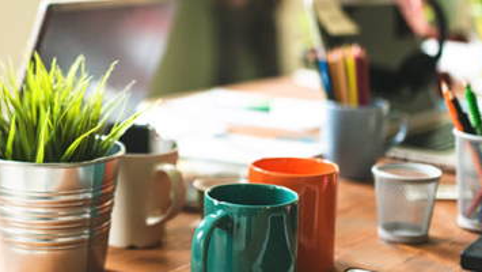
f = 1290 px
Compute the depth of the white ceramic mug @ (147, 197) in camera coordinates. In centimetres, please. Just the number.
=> 123.7
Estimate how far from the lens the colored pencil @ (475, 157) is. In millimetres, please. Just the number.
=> 1288
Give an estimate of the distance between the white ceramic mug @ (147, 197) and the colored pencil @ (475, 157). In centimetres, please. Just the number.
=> 33.6
